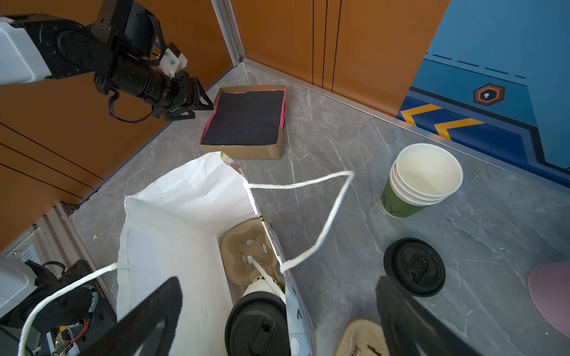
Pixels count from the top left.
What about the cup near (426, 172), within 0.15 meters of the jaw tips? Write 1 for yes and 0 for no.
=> 0
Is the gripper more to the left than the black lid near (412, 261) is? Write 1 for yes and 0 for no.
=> 1
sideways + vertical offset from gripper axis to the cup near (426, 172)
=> right 0.228 meters, down 0.050 meters
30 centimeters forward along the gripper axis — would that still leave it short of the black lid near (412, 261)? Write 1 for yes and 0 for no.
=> 0
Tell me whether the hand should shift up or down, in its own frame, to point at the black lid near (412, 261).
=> down
